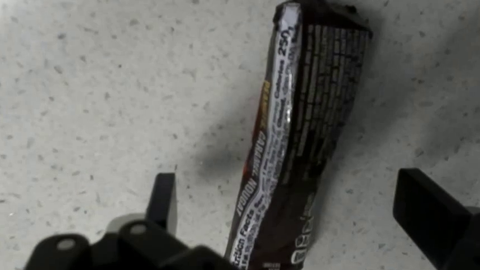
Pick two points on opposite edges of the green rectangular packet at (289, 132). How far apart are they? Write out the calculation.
Real size ≈ 3.3 cm
Edges: (255, 124), (336, 145)
Apparent size = √((336 - 255)² + (145 - 124)²) = 84 px
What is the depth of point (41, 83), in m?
0.162
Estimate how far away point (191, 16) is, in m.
0.156
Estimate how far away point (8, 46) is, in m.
0.156
